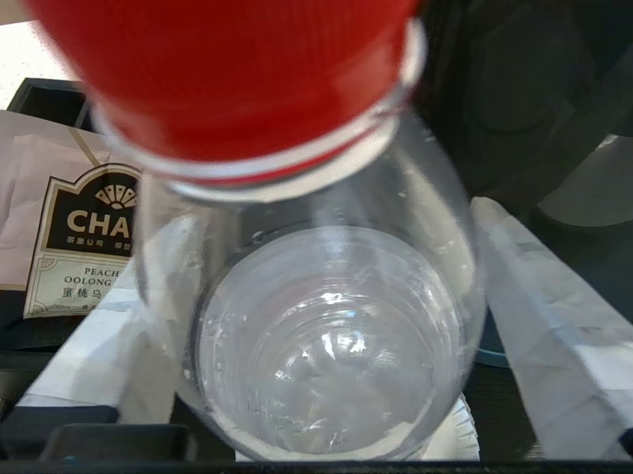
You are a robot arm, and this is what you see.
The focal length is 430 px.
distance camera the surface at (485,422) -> 7.8 in
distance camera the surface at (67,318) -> 6.9 in
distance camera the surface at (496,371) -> 8.3 in
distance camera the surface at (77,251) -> 6.8 in
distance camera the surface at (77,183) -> 6.5 in
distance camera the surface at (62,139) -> 6.2 in
